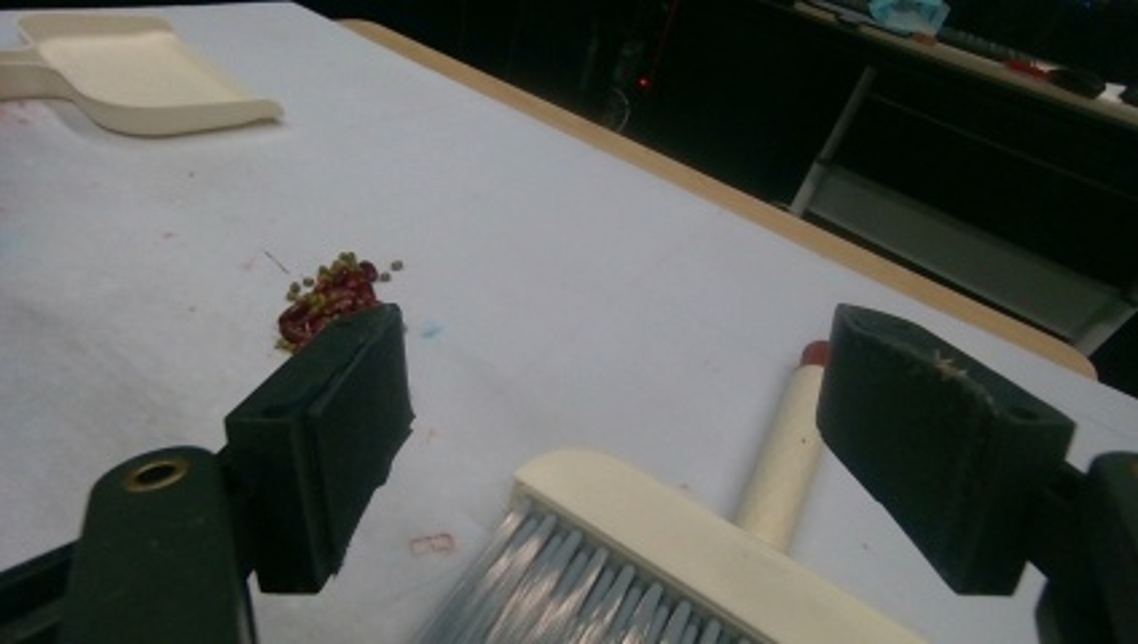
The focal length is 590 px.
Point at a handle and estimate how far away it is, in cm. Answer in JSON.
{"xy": [768, 513], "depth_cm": 22.9}
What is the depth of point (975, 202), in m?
1.432
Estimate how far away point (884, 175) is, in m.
1.535
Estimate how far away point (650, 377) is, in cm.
28.0
